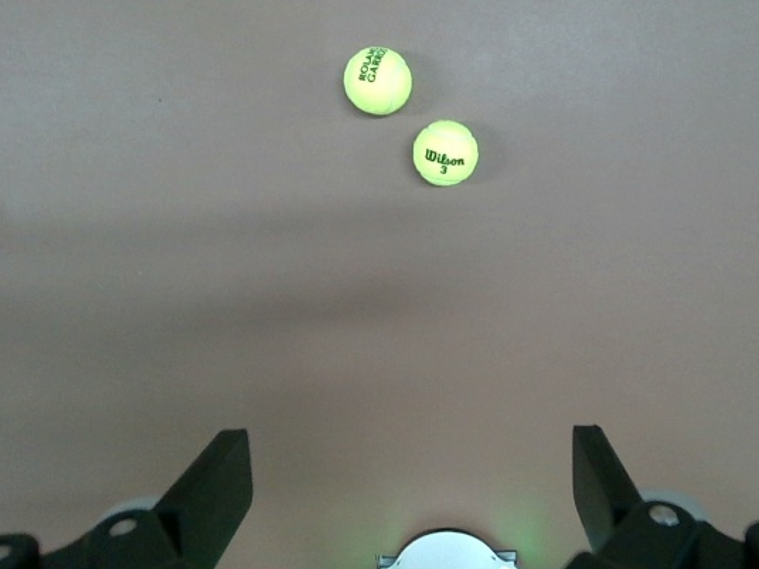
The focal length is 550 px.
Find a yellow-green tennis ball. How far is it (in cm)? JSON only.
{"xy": [377, 72], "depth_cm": 52.8}
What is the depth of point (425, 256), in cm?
63.5
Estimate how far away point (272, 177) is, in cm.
61.4
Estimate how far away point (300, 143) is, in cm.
60.7
